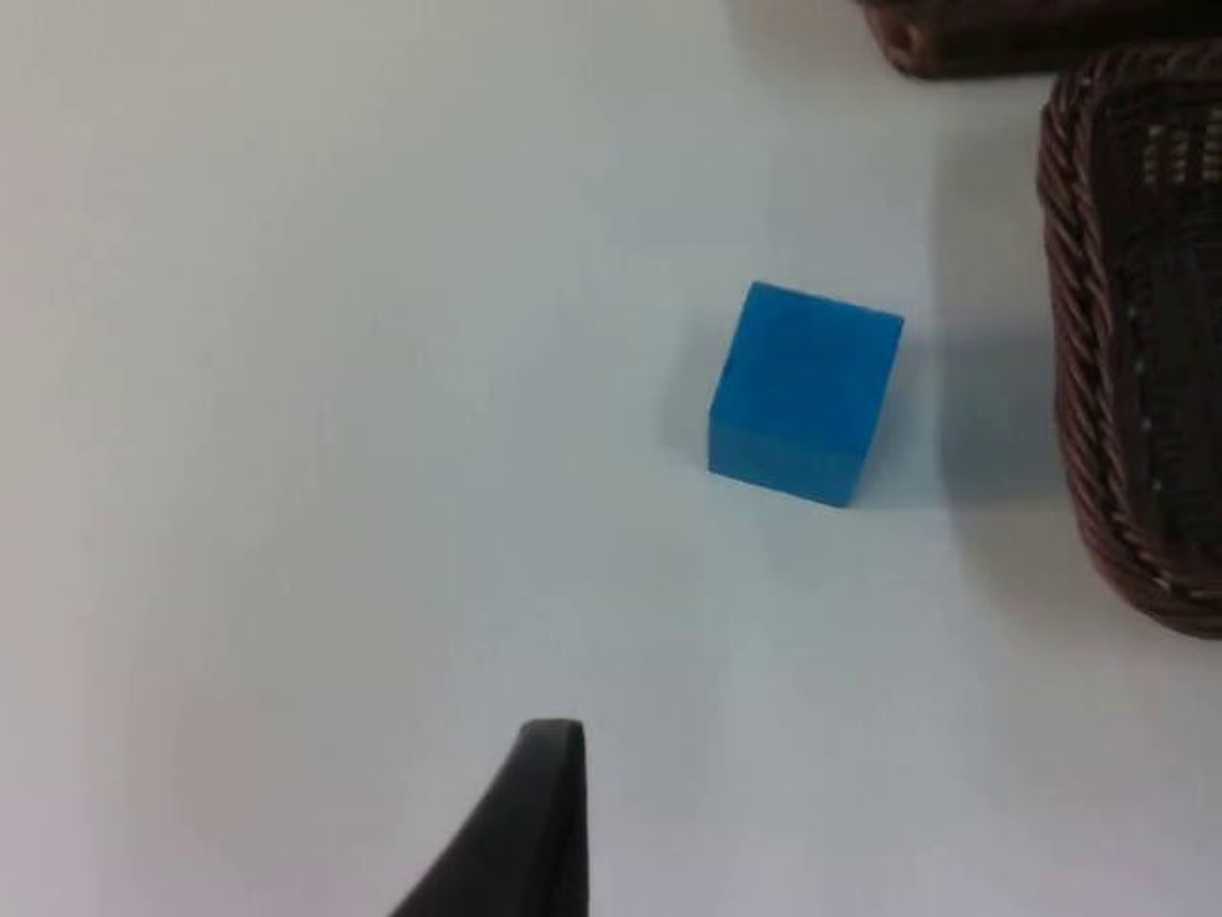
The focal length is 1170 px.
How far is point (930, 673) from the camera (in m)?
0.366
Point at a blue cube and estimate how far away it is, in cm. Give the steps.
Pixel: (795, 409)
Edges: (773, 487), (825, 301)
Size in the image = sqrt((825 - 773)**2 + (487 - 301)**2) = 193 px
True size ~ 6.3 cm
Distance from the camera = focal length * true size / size in the image = 1170 * 6.3 / 193 = 38.2 cm
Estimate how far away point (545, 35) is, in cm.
46.8
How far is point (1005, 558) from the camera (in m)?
0.378
